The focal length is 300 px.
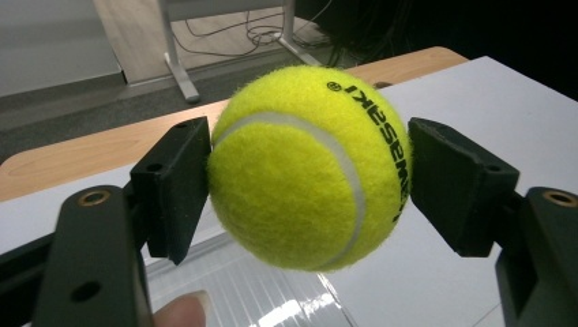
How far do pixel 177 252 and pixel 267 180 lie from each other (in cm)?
3.2

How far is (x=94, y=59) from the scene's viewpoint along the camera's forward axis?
1.511 meters

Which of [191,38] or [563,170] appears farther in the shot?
[191,38]

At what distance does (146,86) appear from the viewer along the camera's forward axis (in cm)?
161.8

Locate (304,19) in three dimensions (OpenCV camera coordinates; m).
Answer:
(0.120, -1.006, 2.062)

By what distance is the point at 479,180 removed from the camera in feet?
0.245

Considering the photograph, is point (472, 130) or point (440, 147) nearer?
point (440, 147)

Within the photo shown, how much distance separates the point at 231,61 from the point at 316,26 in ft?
2.676

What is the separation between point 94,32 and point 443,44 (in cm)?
166.3

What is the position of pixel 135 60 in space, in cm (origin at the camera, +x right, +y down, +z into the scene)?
(-91.8, -61.9, 177.1)

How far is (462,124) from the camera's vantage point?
0.424 metres

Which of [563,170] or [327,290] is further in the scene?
[563,170]

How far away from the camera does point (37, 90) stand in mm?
1502

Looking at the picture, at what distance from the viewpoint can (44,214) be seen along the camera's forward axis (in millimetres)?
280

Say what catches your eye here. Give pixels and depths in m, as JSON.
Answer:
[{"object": "ball", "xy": [310, 166], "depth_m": 0.082}]

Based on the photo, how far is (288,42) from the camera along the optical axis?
200.7cm

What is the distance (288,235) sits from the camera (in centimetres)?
8.9

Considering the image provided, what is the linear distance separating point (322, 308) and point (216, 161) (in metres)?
0.180
